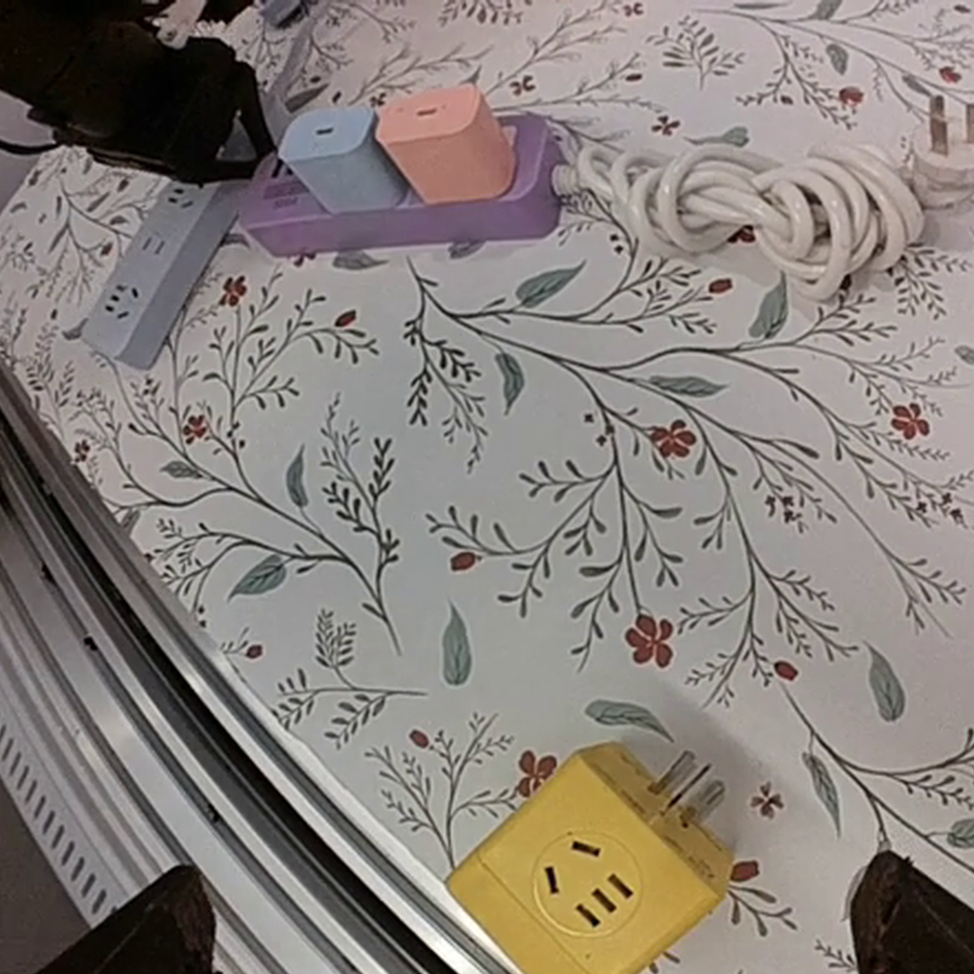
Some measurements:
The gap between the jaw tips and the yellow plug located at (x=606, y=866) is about 107 mm.
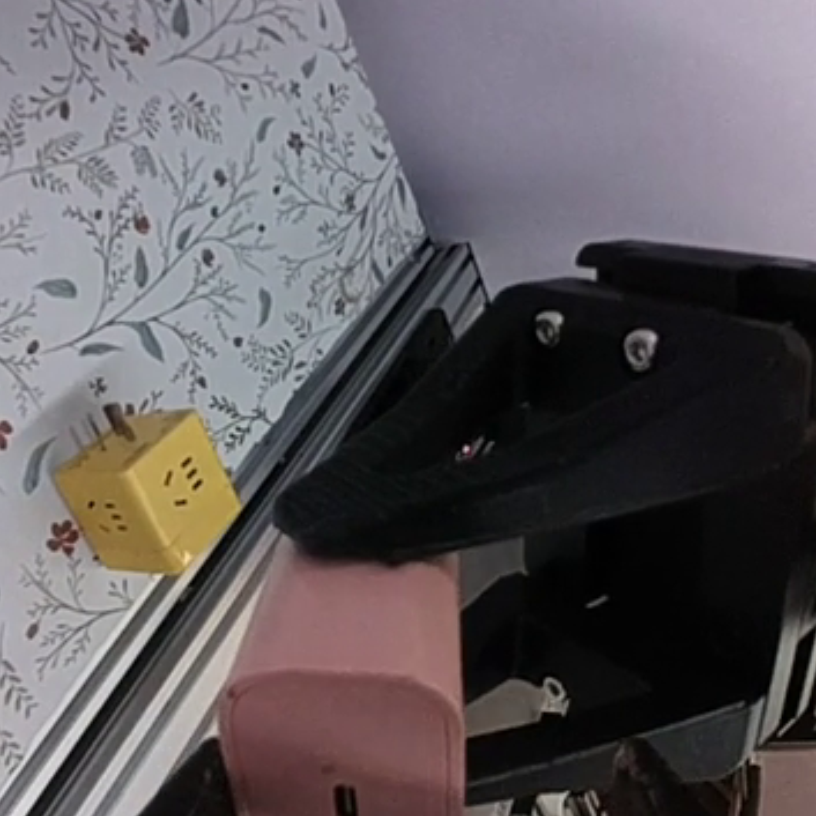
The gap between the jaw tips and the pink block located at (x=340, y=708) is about 24 mm.
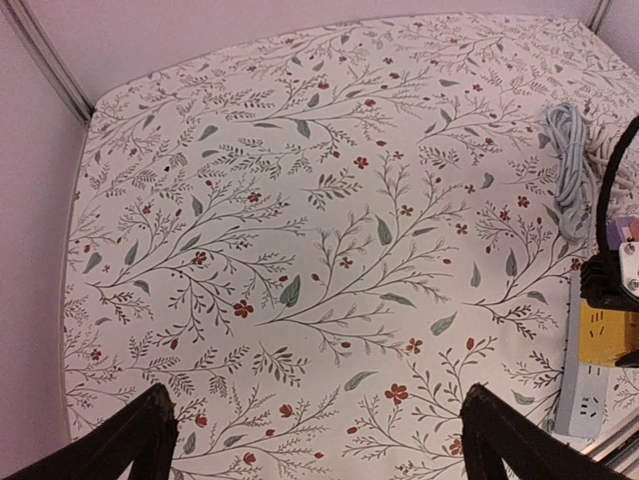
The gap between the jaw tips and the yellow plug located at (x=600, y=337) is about 265 mm.
